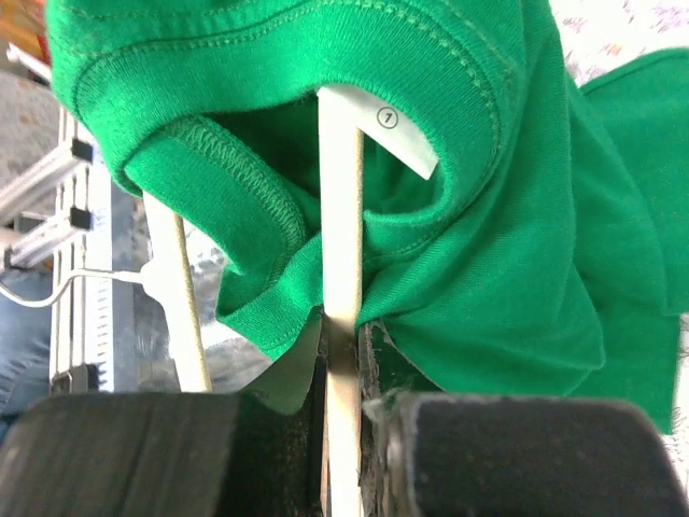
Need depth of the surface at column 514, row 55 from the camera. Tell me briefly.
The estimated depth of the surface at column 514, row 55 from the camera is 9.1 centimetres.
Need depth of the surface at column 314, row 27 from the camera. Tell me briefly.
The estimated depth of the surface at column 314, row 27 from the camera is 8.9 centimetres.
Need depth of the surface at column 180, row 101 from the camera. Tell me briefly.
The estimated depth of the surface at column 180, row 101 from the camera is 10.1 centimetres.
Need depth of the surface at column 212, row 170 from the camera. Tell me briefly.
The estimated depth of the surface at column 212, row 170 from the camera is 11.0 centimetres.
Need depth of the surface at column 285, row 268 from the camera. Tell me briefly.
The estimated depth of the surface at column 285, row 268 from the camera is 13.9 centimetres.
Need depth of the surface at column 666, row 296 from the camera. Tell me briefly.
The estimated depth of the surface at column 666, row 296 from the camera is 21.9 centimetres.
